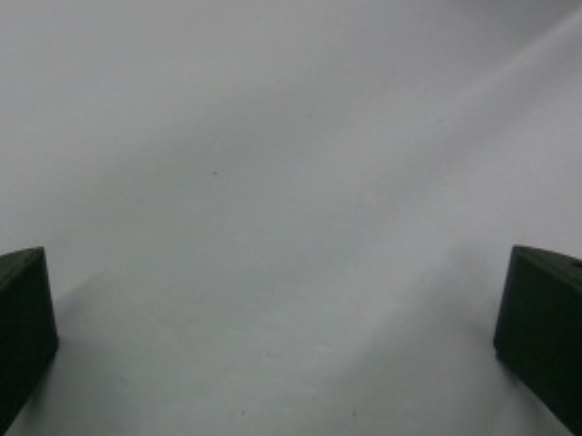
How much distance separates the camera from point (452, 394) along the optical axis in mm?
106

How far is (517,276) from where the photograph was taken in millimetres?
89

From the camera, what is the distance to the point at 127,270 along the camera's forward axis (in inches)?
4.24

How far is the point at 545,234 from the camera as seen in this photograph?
12.8cm

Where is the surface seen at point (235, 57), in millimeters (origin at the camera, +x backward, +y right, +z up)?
(-144, -18, 50)

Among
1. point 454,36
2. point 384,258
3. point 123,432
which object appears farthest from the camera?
point 454,36

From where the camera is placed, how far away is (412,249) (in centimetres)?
12.1

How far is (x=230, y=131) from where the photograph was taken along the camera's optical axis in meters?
0.13

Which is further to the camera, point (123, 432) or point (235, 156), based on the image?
point (235, 156)

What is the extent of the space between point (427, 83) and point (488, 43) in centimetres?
3.0

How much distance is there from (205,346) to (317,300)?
0.094 ft

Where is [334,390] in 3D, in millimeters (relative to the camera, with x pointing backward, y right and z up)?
(-102, 9, -38)

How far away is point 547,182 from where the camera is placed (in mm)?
134

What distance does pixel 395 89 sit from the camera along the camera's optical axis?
146mm

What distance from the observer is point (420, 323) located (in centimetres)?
11.2

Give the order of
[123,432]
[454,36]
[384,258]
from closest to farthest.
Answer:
[123,432], [384,258], [454,36]

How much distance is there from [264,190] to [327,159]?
22 millimetres

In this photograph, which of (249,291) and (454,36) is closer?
(249,291)

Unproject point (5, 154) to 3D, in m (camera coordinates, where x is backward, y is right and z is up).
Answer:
(-0.117, -0.078, 0.017)

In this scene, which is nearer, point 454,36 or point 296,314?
point 296,314

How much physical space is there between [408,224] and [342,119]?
0.04 meters

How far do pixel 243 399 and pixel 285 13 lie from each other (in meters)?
0.12

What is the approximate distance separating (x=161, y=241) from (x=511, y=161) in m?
0.10
